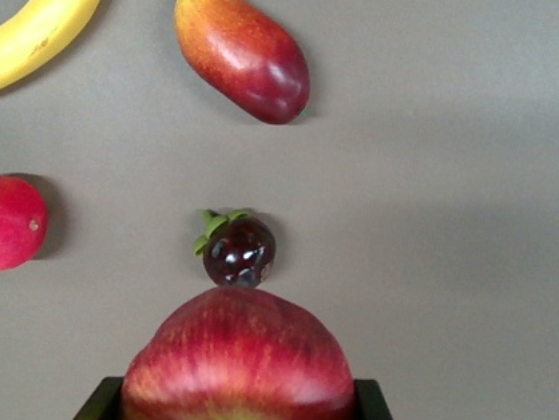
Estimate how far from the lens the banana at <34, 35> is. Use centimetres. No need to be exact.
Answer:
38 centimetres from the camera.
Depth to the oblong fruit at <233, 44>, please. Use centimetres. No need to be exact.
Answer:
Estimated at 36 centimetres.
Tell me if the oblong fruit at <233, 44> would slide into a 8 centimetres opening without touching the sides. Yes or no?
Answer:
yes
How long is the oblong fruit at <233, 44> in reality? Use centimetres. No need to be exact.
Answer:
Roughly 12 centimetres at its longest.
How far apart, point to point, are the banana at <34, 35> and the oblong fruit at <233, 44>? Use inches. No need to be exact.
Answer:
6 inches
